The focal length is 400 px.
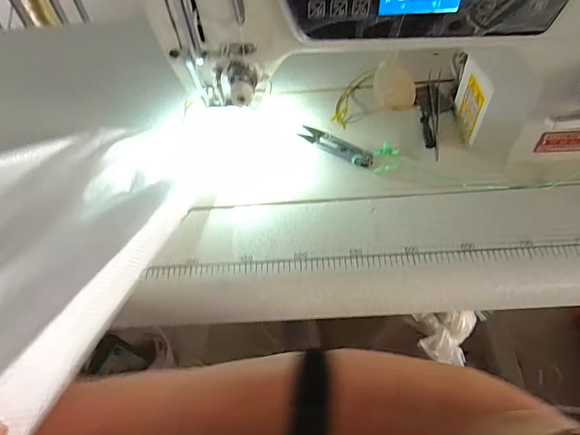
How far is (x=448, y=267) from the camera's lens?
351mm

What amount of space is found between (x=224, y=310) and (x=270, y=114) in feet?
0.779

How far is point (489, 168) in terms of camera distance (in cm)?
40.7

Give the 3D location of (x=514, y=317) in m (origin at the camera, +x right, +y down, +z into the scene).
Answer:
(0.461, 0.206, 0.829)

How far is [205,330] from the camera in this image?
982 mm

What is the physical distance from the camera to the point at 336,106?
18.85 inches

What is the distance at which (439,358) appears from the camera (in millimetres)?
495

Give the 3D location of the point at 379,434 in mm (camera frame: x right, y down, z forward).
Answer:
(45, 110, 204)

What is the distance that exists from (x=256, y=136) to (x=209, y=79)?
0.114 meters

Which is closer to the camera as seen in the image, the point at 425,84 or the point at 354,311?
the point at 354,311

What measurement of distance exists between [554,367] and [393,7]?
0.845 meters

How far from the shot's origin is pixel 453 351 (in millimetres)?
496

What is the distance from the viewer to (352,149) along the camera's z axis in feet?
1.421

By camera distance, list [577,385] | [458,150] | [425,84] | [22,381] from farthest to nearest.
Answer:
[577,385] > [425,84] > [458,150] > [22,381]

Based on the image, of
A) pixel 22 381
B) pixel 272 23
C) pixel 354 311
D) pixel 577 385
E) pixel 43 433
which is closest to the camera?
pixel 22 381

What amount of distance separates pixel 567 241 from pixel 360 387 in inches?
9.94

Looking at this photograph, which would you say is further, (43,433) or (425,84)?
(425,84)

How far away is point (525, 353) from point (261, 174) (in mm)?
727

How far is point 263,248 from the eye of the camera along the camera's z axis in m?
0.373

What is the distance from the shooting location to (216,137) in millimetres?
443

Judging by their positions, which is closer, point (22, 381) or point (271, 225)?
point (22, 381)

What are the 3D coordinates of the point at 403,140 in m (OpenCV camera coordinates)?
(0.122, -0.083, 0.432)

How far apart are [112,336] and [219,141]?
0.600 meters
